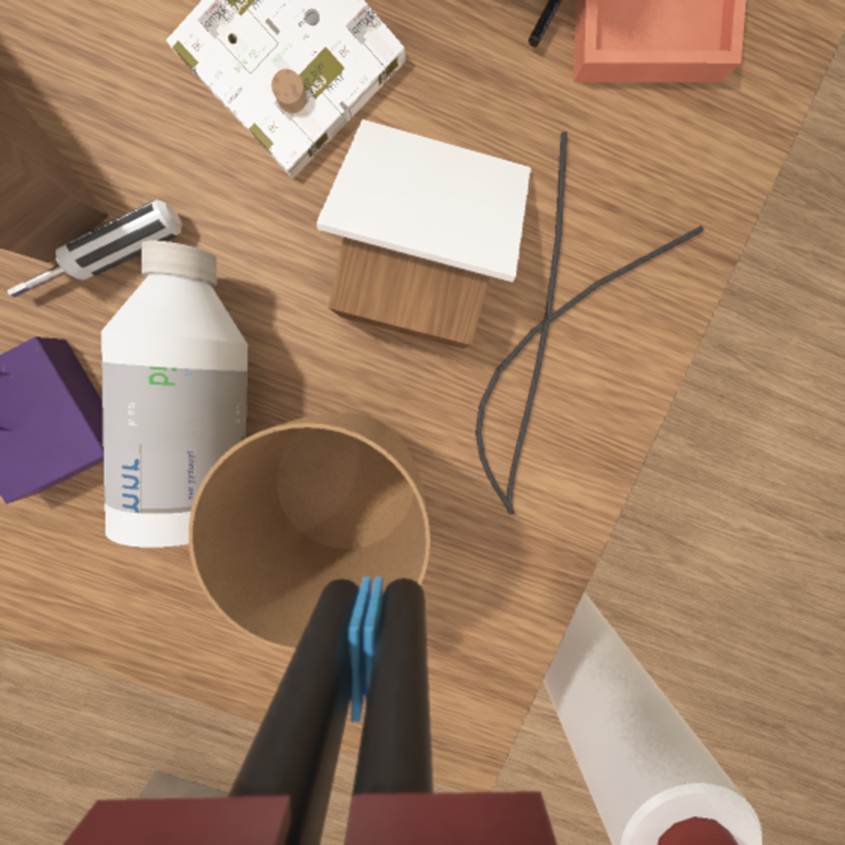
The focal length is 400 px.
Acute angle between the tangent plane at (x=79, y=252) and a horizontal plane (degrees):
8
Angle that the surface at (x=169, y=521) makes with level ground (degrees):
22
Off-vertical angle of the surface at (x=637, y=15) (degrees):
90
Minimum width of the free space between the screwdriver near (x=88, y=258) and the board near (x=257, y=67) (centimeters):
6
